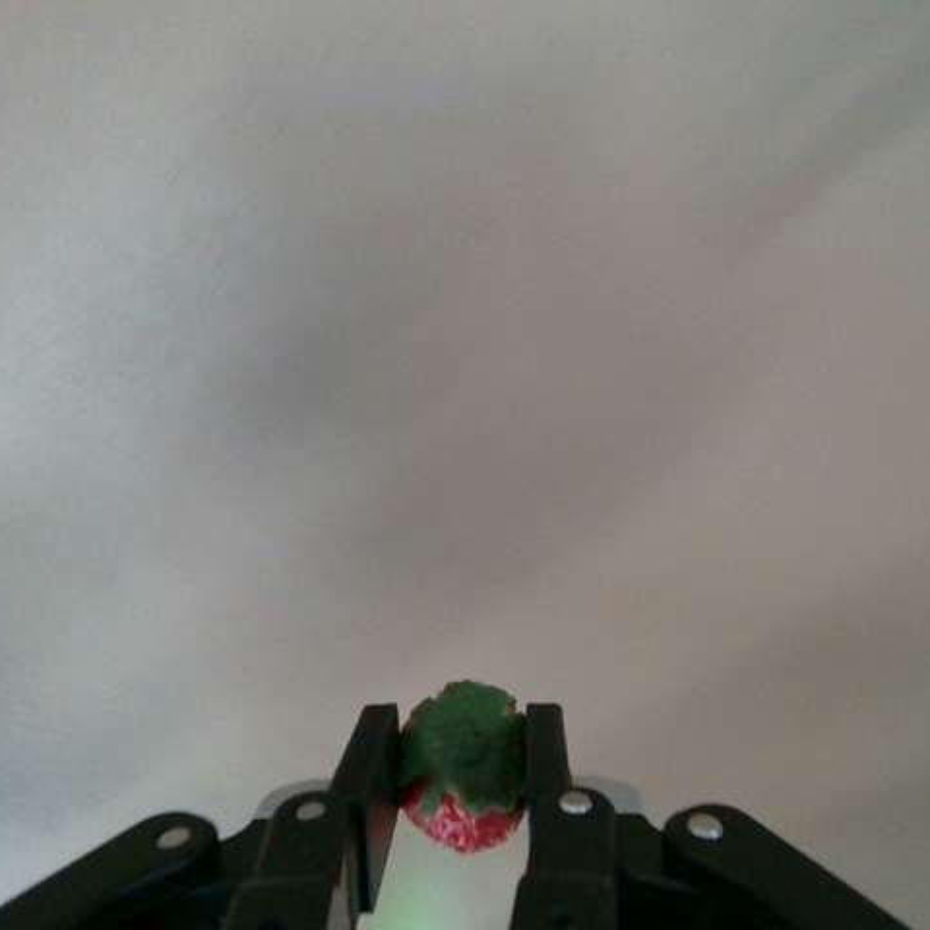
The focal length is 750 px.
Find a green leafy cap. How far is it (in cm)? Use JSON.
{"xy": [462, 768], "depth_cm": 14.6}
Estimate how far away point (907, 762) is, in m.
0.505
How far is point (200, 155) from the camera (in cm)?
28.0
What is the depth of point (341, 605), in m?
0.417
